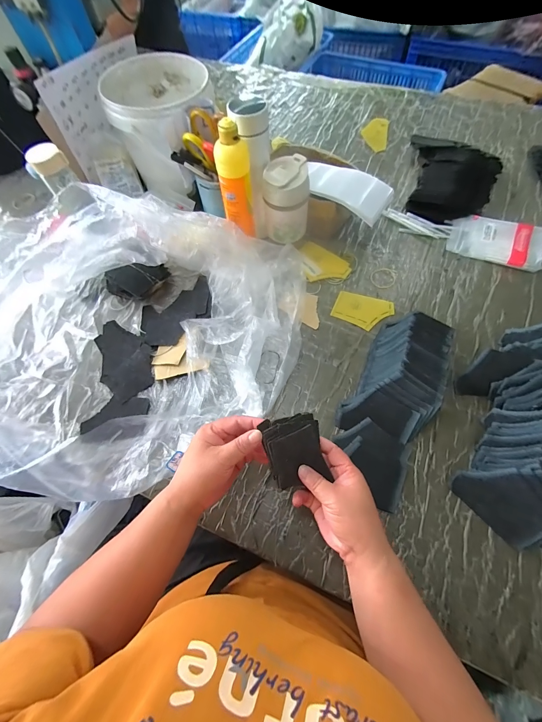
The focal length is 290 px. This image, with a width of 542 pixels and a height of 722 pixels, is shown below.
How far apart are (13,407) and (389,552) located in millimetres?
561

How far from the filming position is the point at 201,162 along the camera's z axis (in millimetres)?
555

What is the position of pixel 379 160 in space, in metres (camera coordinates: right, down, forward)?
(0.269, -0.499, 0.721)

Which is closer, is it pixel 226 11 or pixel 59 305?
pixel 59 305

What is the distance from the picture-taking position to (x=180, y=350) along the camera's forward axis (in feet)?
1.626

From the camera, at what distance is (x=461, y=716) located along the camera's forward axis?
9.44 inches

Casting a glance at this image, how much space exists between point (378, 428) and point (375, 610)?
0.704 feet

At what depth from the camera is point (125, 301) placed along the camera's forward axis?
1.861 feet

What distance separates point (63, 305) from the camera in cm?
51.7

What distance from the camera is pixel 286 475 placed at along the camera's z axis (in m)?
0.339

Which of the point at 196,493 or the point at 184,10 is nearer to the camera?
the point at 196,493

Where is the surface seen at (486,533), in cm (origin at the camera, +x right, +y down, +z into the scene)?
(27.8, 22.3, 37.5)

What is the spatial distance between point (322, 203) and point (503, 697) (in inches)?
30.88

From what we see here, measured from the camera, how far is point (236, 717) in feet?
0.598

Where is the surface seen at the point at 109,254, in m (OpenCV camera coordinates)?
(-0.244, -0.161, 0.439)

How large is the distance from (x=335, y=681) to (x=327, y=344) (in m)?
0.404

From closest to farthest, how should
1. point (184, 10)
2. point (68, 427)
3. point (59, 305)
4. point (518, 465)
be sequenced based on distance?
point (518, 465) → point (68, 427) → point (59, 305) → point (184, 10)

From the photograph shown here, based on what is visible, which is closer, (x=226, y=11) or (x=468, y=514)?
(x=468, y=514)

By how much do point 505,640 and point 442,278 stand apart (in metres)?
0.531

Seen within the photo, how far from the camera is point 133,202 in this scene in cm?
38.6

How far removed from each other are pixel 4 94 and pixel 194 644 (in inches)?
43.09

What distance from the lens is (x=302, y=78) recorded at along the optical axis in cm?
89.2

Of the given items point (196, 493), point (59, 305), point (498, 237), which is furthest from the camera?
point (498, 237)
